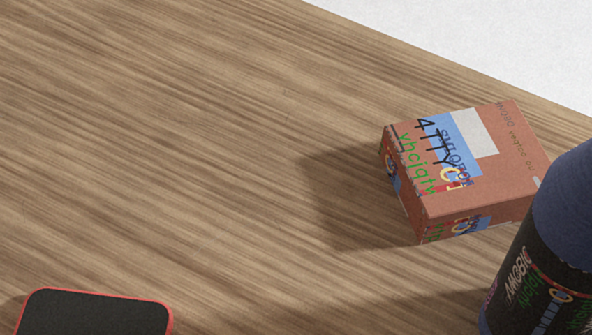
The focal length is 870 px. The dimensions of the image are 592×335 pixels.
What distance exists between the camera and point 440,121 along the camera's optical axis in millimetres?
513

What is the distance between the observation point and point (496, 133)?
0.510m

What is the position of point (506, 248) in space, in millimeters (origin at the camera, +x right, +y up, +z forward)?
(119, -46, 495)

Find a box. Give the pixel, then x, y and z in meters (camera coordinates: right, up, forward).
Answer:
[464,169], at (0.095, -0.001, 0.492)

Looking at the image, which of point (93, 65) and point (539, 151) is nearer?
point (539, 151)

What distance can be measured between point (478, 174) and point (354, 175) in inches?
2.90

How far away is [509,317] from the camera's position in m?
0.423

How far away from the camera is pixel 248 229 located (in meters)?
0.492

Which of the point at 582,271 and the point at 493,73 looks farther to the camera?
the point at 493,73

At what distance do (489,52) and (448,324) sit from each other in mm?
1267

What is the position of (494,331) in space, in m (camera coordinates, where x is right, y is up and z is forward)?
(0.100, -0.083, 0.442)

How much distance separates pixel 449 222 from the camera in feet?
1.580

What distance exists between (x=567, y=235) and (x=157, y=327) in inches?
8.18

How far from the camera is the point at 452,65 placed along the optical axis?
58.0cm

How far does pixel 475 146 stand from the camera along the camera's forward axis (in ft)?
1.649

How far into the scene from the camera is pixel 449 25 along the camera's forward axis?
5.574 ft

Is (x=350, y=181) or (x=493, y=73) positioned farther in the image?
(x=493, y=73)

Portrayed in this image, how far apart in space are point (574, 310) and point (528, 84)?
128.1 cm
